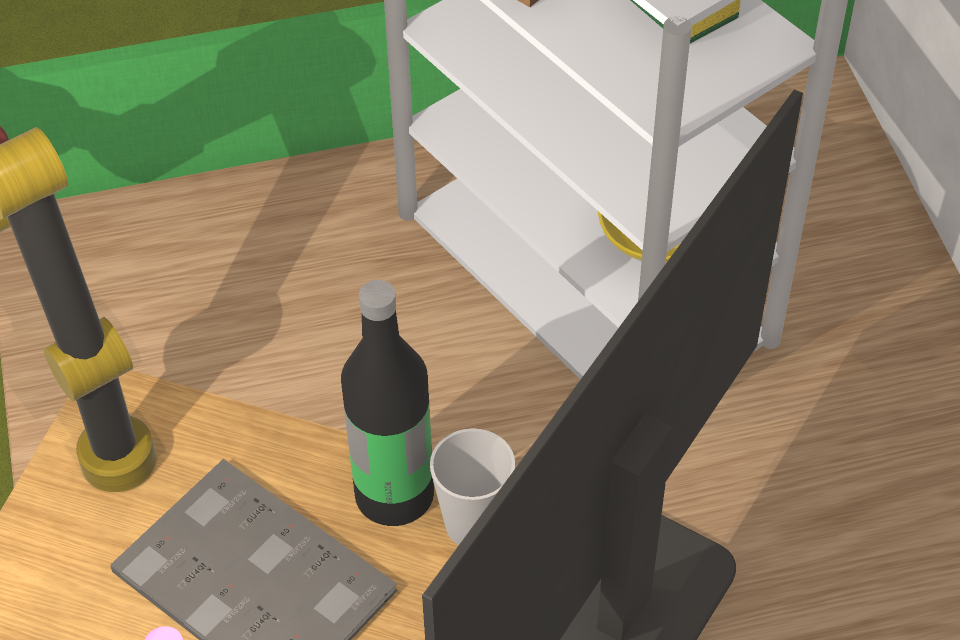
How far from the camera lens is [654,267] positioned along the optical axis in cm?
155.4

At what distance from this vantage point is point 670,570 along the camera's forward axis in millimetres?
1662

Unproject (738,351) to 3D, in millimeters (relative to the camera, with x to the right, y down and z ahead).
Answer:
(236, 29, 1654)

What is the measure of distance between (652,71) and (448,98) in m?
0.394

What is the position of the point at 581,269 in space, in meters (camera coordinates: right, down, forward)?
(0.096, -0.048, 1.716)

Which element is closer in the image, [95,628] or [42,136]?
[42,136]

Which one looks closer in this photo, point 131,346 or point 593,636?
point 593,636

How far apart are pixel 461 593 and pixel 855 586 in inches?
22.49

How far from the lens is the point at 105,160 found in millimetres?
1940

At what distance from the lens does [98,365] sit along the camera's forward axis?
1.599m

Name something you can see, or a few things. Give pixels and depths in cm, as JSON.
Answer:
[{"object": "cup", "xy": [468, 476], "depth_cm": 169.2}]

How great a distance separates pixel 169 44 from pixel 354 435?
498 mm

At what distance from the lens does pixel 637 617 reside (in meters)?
1.633

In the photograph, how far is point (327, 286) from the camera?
6.192ft

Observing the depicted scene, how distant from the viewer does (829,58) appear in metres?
1.516

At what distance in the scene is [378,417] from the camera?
5.140 ft

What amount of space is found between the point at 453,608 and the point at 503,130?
72.4cm

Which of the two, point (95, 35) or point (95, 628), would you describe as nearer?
point (95, 628)
